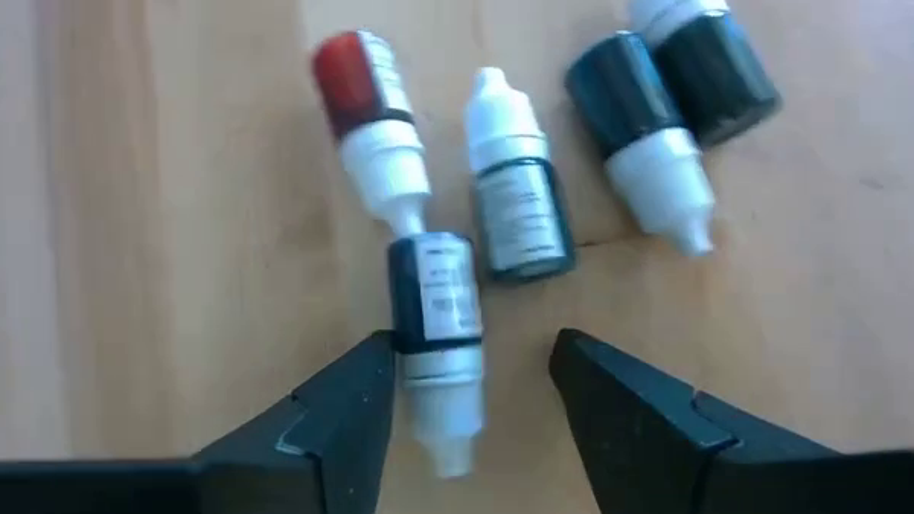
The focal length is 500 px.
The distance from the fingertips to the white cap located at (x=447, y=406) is 0.7 in.
